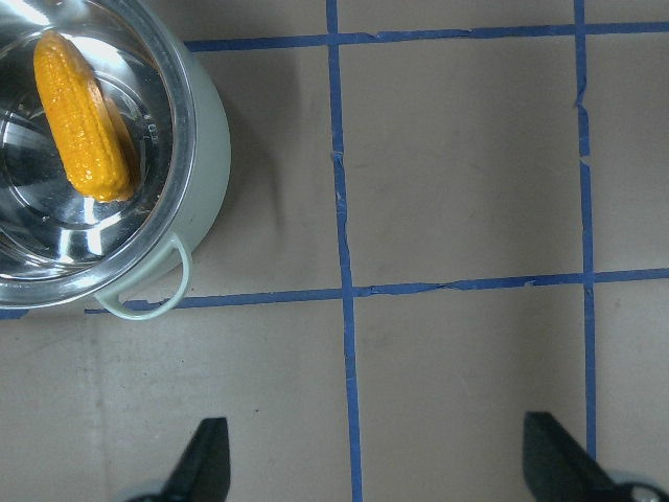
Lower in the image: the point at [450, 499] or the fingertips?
the point at [450, 499]
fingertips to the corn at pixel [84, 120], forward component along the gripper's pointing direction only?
approx. 0.222 m
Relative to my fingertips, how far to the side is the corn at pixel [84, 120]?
left by 0.205 m
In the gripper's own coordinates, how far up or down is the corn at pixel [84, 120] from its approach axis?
up by 0.138 m
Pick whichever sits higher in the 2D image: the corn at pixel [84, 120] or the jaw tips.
the corn at pixel [84, 120]
